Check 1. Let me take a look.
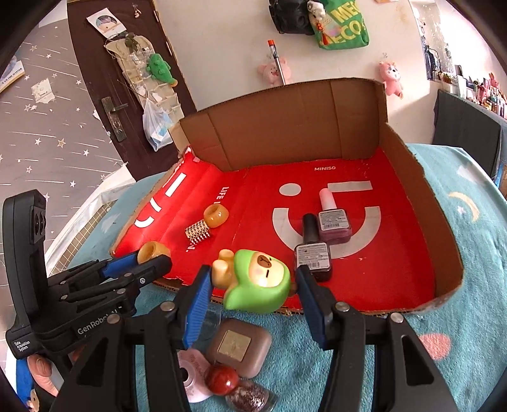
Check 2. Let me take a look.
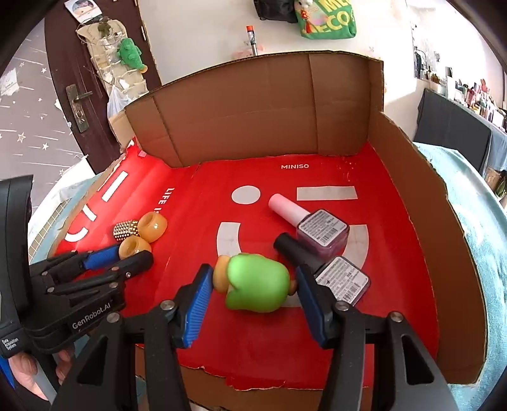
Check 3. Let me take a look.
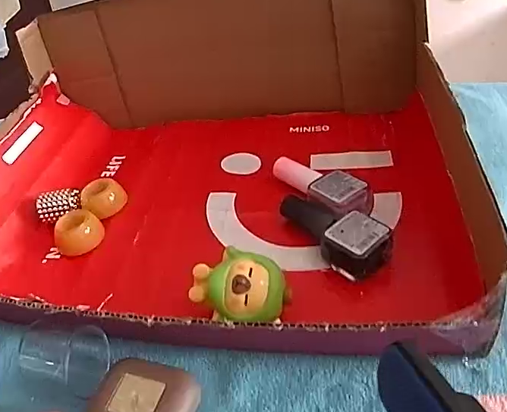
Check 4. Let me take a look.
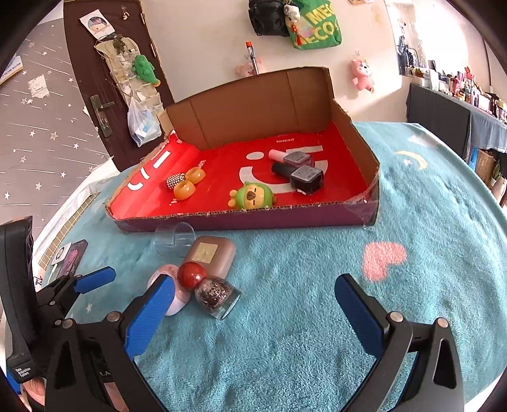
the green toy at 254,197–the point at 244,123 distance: 9.8 in.
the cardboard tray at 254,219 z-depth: 7.4 in.
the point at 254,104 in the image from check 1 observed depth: 10.7 in.
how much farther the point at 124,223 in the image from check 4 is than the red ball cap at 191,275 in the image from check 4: 3.8 in.
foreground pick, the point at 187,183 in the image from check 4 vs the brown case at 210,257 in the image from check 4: The brown case at 210,257 in the image from check 4.
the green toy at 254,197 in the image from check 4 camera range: 7.9 in.
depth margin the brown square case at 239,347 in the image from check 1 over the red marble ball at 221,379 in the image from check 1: 1.2 in.
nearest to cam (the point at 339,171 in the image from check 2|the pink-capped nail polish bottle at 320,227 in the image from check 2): The pink-capped nail polish bottle at 320,227 in the image from check 2.
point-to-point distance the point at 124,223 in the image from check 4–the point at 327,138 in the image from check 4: 14.7 in.
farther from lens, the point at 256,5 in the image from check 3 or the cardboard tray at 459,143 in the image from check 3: The point at 256,5 in the image from check 3.
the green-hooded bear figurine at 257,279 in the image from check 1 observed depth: 3.8 in.
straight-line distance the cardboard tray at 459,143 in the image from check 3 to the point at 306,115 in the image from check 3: 7.6 in.
